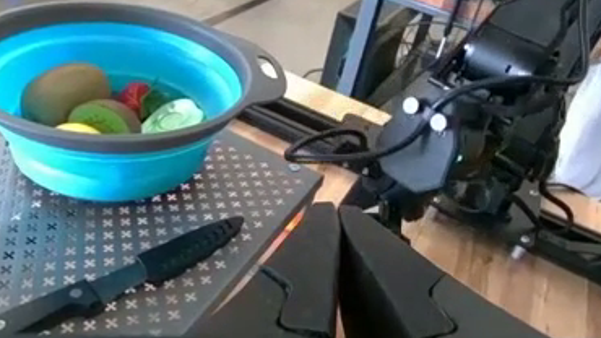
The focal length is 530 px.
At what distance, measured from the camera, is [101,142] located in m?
0.286

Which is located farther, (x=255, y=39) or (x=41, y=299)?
(x=255, y=39)

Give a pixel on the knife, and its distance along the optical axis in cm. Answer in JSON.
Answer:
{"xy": [116, 280], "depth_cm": 30.4}

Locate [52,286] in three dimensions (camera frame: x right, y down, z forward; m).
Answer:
(-0.139, 0.066, 0.293)

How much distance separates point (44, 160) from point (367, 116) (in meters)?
0.559

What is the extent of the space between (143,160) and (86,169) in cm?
3.5

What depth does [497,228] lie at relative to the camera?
24.93 inches

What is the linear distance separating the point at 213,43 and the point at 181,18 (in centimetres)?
4.0

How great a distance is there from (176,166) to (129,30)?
0.158 m

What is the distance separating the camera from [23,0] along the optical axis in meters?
2.777

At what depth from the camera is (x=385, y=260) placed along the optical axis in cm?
8.0

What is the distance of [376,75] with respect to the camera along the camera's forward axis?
85.21 inches

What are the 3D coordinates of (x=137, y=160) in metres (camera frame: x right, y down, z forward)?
(-0.099, -0.006, 0.315)

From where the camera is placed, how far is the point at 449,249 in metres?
0.609

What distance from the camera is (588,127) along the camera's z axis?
171.8 cm

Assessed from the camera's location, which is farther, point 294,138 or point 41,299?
point 294,138

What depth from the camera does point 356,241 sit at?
8.8cm

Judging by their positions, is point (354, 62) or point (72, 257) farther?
point (354, 62)
